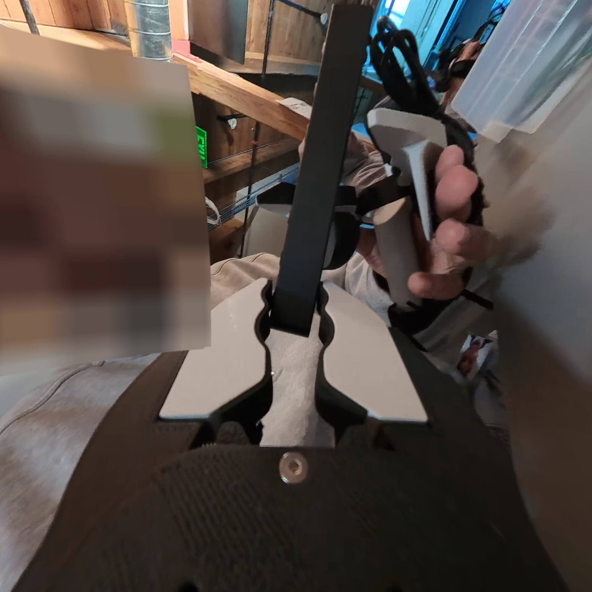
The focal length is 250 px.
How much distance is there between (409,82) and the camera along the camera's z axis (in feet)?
0.656

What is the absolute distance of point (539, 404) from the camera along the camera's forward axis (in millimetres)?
113

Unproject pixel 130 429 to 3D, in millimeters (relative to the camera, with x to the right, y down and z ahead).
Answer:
(-40, 32, 60)

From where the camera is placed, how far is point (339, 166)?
0.383ft

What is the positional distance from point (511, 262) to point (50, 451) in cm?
39.9

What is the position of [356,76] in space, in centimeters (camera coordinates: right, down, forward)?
(2.8, -10.1, 11.4)

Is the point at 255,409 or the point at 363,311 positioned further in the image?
the point at 363,311

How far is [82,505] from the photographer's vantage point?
0.048 m

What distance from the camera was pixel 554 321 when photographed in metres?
0.130

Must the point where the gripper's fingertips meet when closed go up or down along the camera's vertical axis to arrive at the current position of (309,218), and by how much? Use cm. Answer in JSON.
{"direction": "up", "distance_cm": 3.0}

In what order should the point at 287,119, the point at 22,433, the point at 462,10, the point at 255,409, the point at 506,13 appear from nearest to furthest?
the point at 255,409, the point at 22,433, the point at 506,13, the point at 287,119, the point at 462,10

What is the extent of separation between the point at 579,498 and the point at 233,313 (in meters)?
0.136

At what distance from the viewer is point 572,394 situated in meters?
0.103

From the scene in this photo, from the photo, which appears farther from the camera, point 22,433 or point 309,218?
point 22,433

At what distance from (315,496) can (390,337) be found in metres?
0.058

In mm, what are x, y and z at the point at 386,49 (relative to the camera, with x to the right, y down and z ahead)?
(62, -168, 169)

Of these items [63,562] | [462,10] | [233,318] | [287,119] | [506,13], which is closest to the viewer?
[63,562]

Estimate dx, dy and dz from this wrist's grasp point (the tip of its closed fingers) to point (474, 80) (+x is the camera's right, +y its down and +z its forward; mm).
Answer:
(208, -243, 143)

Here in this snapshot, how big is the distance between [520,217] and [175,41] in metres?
2.813

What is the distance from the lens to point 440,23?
4286mm

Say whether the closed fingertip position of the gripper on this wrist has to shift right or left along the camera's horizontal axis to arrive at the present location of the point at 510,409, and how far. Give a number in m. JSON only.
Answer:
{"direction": "right", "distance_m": 0.110}

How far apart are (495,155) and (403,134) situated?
426mm

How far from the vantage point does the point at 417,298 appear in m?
0.192

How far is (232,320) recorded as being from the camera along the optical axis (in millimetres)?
97

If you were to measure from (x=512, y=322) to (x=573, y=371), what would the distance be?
2.23 inches

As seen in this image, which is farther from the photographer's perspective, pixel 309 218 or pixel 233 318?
pixel 309 218

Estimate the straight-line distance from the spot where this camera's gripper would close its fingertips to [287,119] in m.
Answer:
2.106
